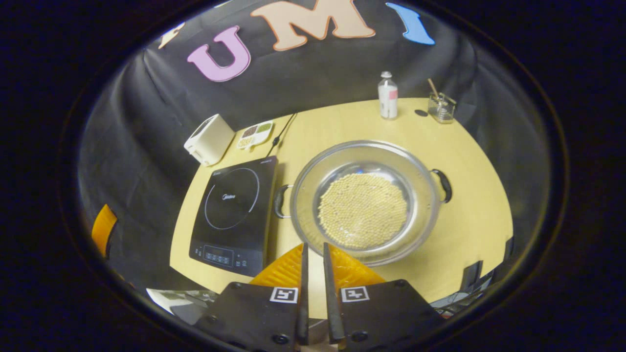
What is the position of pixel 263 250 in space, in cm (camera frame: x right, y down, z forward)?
(-10.1, 16.0, 27.6)

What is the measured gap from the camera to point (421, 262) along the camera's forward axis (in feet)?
0.712

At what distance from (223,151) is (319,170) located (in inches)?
20.19

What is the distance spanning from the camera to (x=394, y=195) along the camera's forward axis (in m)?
0.321

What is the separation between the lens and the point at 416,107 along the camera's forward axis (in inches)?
19.19

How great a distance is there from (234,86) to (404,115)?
703mm

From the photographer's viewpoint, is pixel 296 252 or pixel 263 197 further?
pixel 263 197

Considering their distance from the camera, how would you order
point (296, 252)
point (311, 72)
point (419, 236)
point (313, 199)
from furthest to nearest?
point (311, 72), point (313, 199), point (419, 236), point (296, 252)

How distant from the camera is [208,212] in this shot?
0.368m

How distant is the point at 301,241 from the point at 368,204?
0.172 meters

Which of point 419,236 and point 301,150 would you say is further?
point 301,150

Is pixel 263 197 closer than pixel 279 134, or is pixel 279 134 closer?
pixel 263 197

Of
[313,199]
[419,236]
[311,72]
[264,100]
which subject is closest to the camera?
[419,236]

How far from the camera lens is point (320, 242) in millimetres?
282

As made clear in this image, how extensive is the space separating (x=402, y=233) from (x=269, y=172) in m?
0.349

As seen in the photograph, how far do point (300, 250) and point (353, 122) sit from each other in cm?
51.3

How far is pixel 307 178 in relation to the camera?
0.330m

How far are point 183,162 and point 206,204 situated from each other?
60.7 centimetres

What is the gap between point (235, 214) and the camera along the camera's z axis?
1.119ft

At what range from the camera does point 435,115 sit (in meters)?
0.397

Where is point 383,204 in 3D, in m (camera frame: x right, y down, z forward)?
(0.152, 0.061, 0.317)

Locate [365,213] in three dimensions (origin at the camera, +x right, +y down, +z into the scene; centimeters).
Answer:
(11.0, 8.1, 31.7)

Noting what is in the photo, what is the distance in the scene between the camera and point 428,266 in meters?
0.205
